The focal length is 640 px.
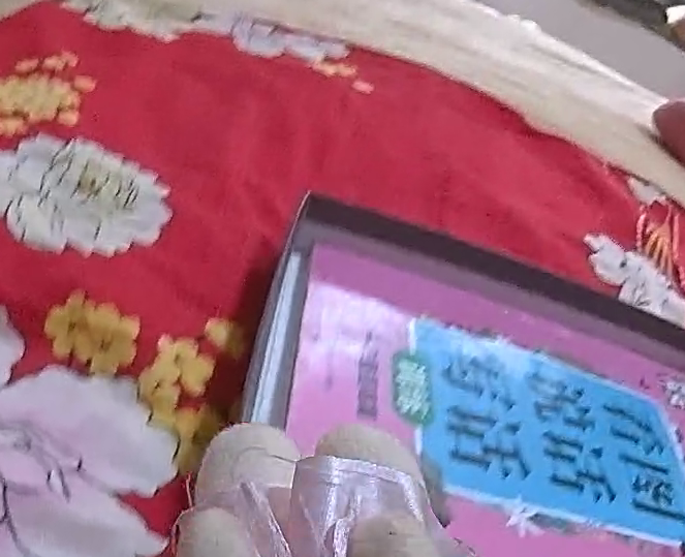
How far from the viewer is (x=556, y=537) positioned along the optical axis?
0.240 metres

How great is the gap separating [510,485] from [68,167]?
282mm

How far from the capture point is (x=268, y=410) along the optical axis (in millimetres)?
244

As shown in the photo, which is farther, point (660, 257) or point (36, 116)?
point (660, 257)

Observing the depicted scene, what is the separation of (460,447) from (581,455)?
0.234ft

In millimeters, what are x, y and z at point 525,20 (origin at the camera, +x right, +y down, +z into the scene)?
(806, -1205, 2653)

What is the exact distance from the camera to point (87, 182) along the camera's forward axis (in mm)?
329

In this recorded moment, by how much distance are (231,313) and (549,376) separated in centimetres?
17.4

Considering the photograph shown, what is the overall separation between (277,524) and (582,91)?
4.019ft

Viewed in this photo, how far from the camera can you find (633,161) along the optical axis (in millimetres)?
855

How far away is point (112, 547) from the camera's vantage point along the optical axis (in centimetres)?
16.4

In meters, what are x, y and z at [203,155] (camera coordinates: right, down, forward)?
(-0.087, -0.081, 0.400)

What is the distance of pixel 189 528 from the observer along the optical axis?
0.330 ft

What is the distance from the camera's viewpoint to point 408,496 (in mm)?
117

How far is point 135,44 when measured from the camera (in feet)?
1.688

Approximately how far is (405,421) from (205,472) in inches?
6.39

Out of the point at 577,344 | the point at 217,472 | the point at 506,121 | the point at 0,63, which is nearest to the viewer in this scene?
the point at 217,472

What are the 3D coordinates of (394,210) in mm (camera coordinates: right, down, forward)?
(35, -48, 440)

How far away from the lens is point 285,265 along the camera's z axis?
303mm

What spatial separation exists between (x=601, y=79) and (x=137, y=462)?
1.500m

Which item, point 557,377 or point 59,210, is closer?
point 59,210

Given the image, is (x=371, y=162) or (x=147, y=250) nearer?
(x=147, y=250)

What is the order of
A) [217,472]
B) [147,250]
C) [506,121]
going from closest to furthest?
[217,472], [147,250], [506,121]
